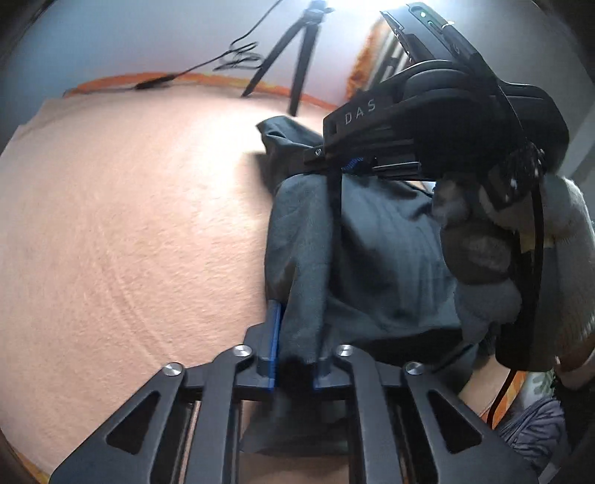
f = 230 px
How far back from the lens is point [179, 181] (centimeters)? Approximately 17.0 centimeters.
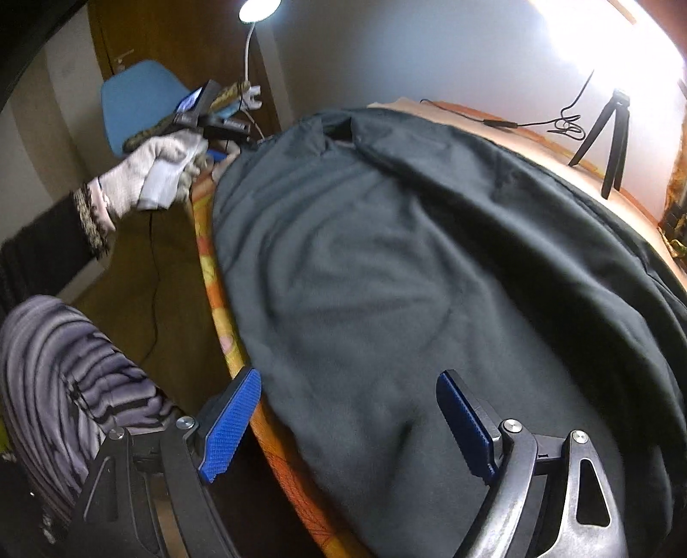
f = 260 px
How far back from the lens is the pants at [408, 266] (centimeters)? Approximately 18.7 centimeters.
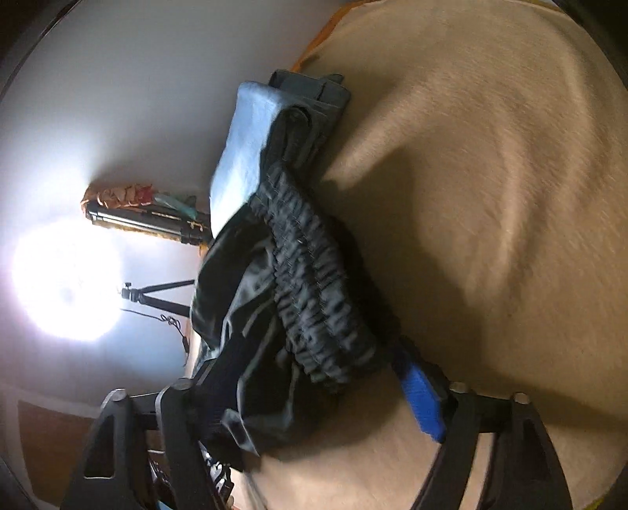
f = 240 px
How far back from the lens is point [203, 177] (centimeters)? Approximately 42.8 centimeters.
